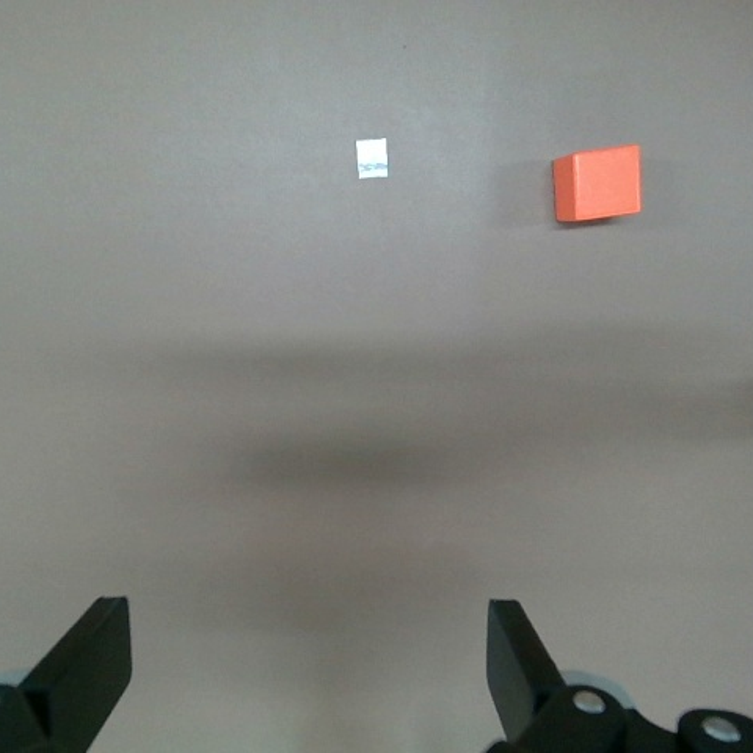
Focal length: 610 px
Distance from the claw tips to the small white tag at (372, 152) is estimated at 40.6 cm.
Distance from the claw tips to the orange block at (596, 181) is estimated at 40.4 cm.
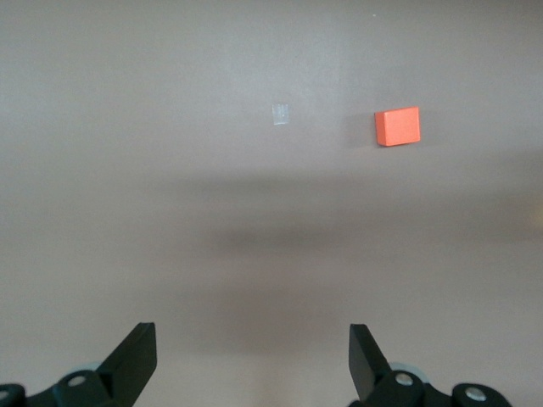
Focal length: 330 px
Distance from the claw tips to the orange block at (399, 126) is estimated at 40.1 cm.
